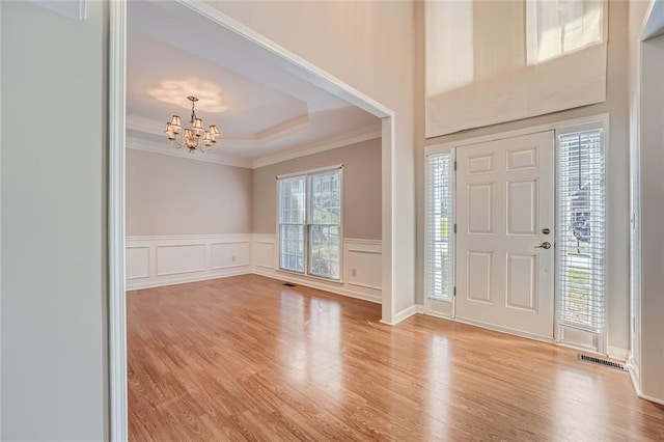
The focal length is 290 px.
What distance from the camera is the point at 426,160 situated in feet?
11.6

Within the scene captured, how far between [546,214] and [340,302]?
2.65m

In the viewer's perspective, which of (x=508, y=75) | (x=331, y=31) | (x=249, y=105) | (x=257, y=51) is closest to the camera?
(x=257, y=51)

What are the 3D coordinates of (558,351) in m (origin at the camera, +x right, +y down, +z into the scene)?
(1.99, 1.14, 2.57)

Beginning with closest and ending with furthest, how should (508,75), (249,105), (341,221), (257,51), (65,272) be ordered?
1. (65,272)
2. (257,51)
3. (508,75)
4. (249,105)
5. (341,221)

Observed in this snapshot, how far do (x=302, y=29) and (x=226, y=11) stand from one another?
0.68m

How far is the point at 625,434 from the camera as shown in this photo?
1578 mm

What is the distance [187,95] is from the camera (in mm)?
3670

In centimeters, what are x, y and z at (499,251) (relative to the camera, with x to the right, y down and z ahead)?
(175, 32, 305)

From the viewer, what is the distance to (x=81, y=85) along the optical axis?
3.44ft

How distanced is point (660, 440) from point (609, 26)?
2996 millimetres

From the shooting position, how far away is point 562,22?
106 inches

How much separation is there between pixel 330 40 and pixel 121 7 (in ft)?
5.57

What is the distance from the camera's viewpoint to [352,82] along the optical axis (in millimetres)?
2730

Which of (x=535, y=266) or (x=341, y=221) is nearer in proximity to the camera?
(x=535, y=266)

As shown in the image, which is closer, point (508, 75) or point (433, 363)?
point (433, 363)

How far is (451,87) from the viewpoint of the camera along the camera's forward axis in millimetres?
3354

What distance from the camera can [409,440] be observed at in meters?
1.52

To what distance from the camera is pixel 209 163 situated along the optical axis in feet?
19.1

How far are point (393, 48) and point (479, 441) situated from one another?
3.56 m

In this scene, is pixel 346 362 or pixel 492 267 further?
pixel 492 267

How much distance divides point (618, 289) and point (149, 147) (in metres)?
6.36

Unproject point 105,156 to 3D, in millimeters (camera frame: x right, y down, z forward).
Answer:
(-873, -250, 1128)
